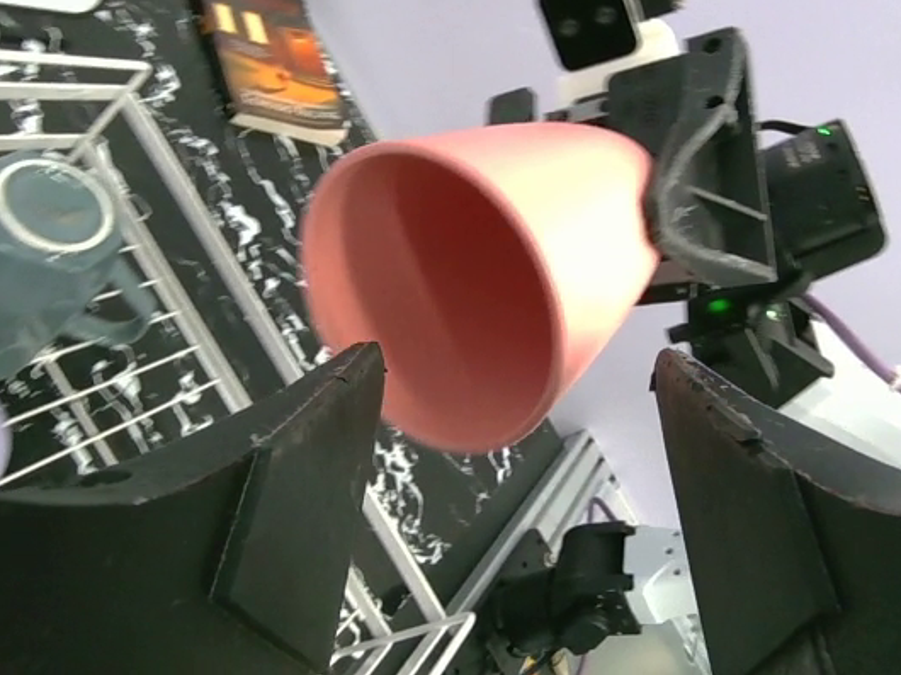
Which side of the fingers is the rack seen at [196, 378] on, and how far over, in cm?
Left by 24 centimeters
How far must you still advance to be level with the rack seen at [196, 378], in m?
Approx. 0.17 meters
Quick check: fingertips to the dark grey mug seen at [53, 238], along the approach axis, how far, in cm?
Approx. 11 centimeters
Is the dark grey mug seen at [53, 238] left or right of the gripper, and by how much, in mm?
Left by 206 millimeters
